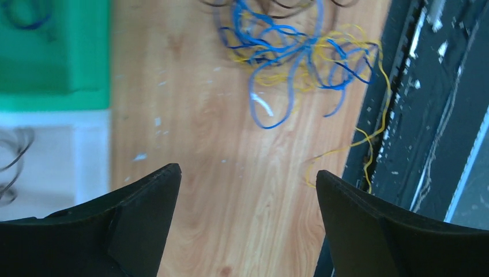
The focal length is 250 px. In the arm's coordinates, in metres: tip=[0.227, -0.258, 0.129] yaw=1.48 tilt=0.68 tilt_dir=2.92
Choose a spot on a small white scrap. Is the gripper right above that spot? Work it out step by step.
Small white scrap: pixel (255, 97)
Spot straight below the gripper: (237, 136)
Gap right in the image: about 0.017 m
Gap up in the image: about 0.040 m
Image right, in the arm's axes = (cos(yaw), sin(yaw)) = (cos(1.48), sin(1.48)) = (0.091, 0.996)
Image up, in the arm's axes = (-sin(yaw), cos(yaw)) = (-0.996, 0.091)
Move = gap right * image right + gap up * image up = 0.017 * (0.091, 0.996) + 0.040 * (-0.996, 0.091) = (-0.038, 0.021) m
Goal = tip + move = (0.227, -0.258) + (-0.038, 0.021) = (0.189, -0.237) m
Distance to move = sqrt((-0.038)^2 + 0.021^2) = 0.043 m
Lined up (within 0.02 m)? 0.043 >= 0.02, so no
